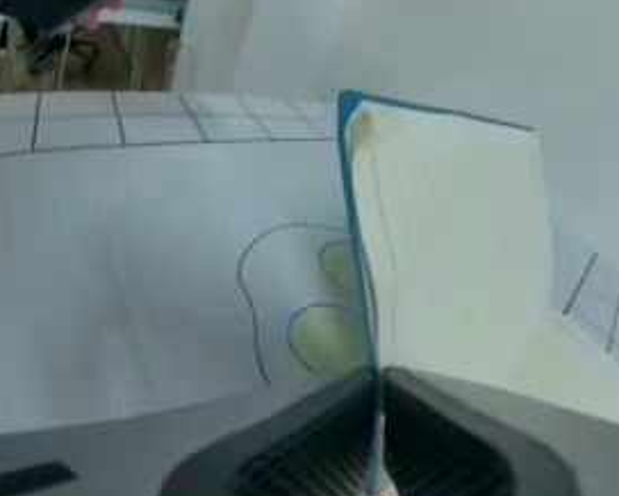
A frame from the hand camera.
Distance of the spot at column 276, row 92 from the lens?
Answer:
673 mm.
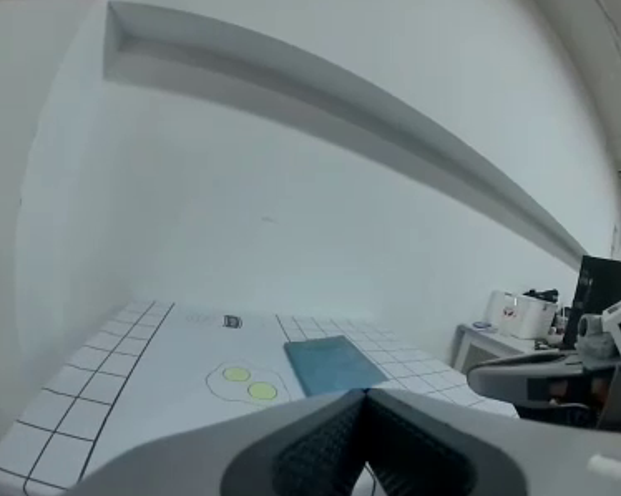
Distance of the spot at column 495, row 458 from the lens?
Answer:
39 mm.
